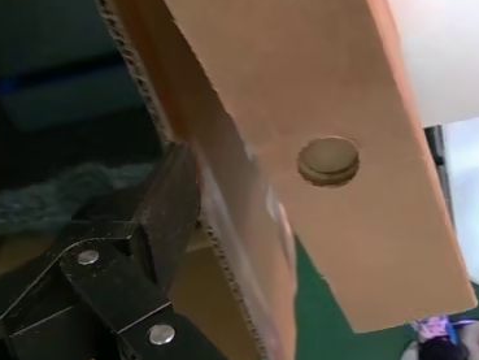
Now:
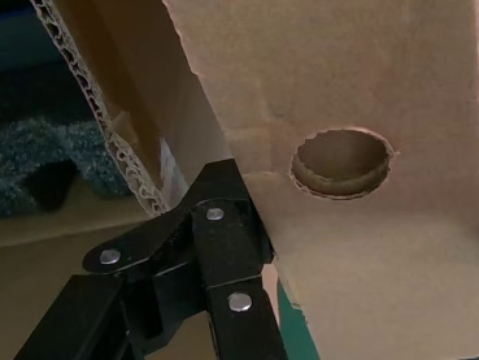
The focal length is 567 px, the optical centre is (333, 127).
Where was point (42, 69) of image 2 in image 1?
[99, 121]
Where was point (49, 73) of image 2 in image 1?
[105, 125]
